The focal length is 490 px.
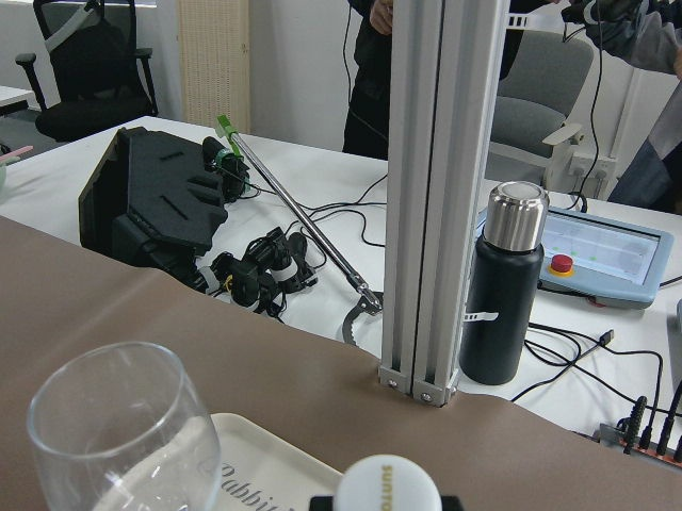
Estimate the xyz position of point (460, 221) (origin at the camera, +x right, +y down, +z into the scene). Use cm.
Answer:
(8.2, -2.2, 33.9)

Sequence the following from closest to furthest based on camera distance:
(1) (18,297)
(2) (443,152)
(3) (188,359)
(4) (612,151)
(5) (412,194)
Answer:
(2) (443,152) < (5) (412,194) < (3) (188,359) < (1) (18,297) < (4) (612,151)

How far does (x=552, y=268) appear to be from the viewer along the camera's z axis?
2.419 ft

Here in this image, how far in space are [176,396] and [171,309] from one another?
1.244 feet

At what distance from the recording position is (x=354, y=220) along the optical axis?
0.955 meters

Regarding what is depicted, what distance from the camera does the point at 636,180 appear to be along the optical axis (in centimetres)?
116.0

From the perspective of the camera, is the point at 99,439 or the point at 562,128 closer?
the point at 99,439

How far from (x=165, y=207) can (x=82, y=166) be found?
0.616 meters

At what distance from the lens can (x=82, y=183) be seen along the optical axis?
1.107 meters

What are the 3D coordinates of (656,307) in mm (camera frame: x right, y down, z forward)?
(459, 78, 717)

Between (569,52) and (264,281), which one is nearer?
(264,281)

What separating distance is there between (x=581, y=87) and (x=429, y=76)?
1.785 m

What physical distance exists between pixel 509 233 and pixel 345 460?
26.9 centimetres

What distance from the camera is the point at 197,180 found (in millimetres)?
806

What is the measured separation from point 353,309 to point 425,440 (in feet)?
0.994

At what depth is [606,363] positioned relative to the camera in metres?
0.626

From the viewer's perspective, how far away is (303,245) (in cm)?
82.8

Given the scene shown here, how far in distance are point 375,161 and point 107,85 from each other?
7.280ft

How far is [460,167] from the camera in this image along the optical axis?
31.9cm

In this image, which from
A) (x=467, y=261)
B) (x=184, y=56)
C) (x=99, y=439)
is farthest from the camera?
(x=184, y=56)

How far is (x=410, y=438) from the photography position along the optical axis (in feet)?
1.353

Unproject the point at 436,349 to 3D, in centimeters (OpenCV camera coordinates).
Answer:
(7.9, 8.1, 41.5)

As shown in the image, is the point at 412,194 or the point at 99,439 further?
the point at 412,194
